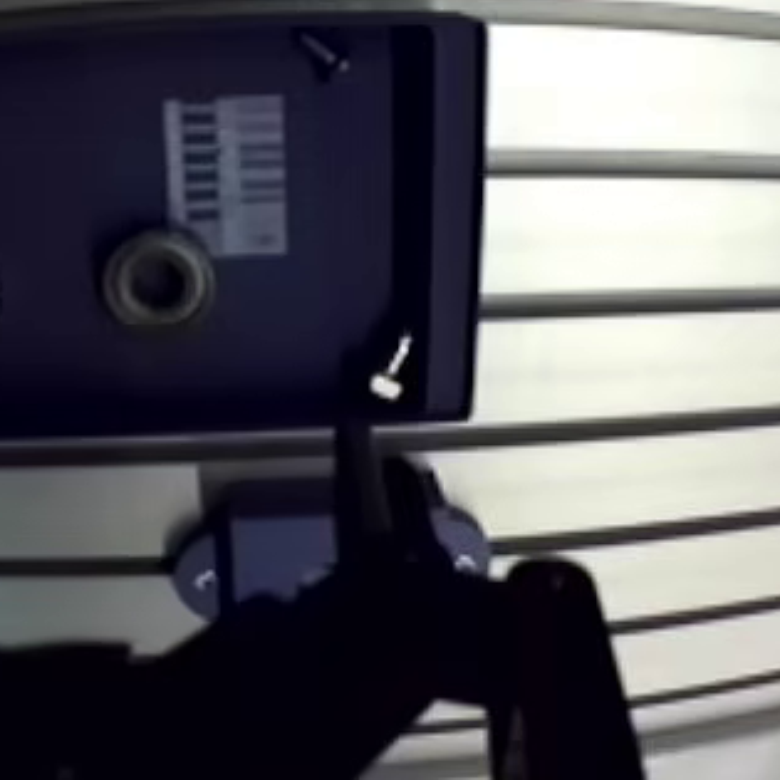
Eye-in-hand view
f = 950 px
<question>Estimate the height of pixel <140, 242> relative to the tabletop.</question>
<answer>roughly 0.017 metres</answer>
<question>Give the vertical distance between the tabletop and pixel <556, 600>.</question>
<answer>roughly 0.203 metres</answer>
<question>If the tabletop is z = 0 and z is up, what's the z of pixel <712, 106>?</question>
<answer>roughly 0.000 metres</answer>
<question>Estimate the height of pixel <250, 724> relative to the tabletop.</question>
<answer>roughly 0.225 metres</answer>
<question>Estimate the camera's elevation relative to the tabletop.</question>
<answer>roughly 0.292 metres</answer>
